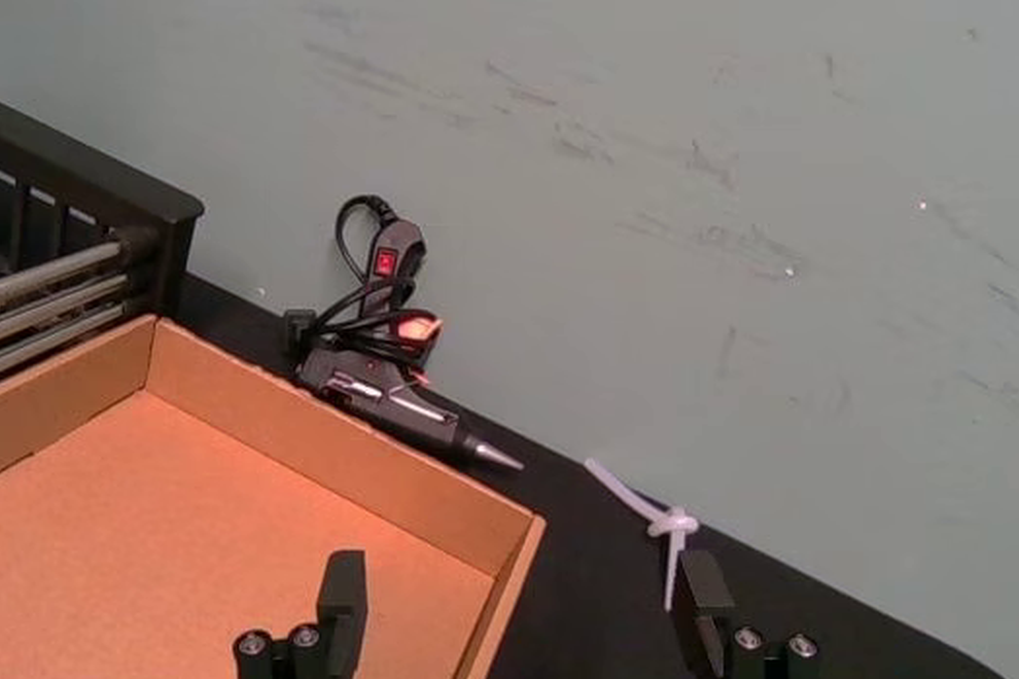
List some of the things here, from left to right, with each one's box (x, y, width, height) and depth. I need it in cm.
- black glue gun: [284, 197, 239, 272]; 39.3 cm
- white zip tie: [583, 457, 117, 154]; 39.0 cm

